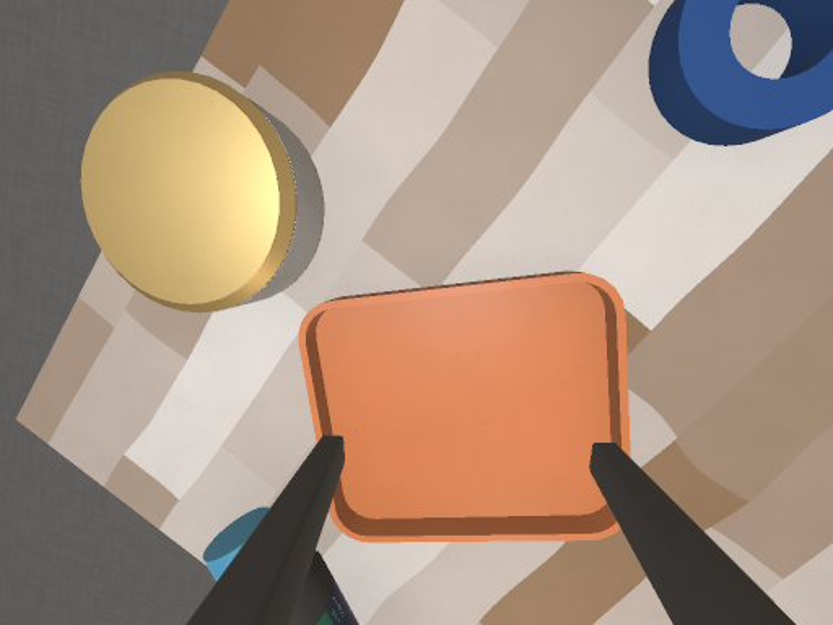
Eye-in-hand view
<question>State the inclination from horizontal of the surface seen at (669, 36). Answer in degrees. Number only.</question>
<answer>90</answer>
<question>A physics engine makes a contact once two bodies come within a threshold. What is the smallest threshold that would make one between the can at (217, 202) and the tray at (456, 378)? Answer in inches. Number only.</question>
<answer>0.6</answer>
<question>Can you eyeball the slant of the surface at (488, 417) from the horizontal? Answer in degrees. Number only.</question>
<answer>0</answer>
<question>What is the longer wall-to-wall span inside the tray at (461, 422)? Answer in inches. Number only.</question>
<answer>4.9</answer>
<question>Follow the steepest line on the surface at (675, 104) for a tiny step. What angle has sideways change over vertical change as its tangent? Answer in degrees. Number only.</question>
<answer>0</answer>
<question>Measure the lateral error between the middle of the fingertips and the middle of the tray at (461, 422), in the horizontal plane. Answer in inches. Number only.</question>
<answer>0.2</answer>
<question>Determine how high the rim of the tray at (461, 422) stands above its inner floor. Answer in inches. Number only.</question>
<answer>0.4</answer>
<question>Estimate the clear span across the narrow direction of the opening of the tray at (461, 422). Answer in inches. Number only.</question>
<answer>4.2</answer>
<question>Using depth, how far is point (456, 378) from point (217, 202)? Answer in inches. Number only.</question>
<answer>4.6</answer>
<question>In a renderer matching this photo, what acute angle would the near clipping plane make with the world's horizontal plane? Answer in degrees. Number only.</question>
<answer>12</answer>
